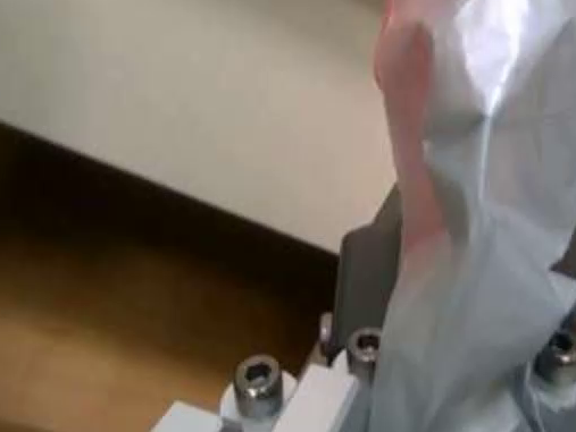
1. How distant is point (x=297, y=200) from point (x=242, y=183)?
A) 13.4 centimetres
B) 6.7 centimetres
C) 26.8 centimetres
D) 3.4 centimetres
D
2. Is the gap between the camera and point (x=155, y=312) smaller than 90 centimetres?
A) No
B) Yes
B
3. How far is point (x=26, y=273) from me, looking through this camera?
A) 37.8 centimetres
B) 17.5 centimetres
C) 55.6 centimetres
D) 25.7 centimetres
C
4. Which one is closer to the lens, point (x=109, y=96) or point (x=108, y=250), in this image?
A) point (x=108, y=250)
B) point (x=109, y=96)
B
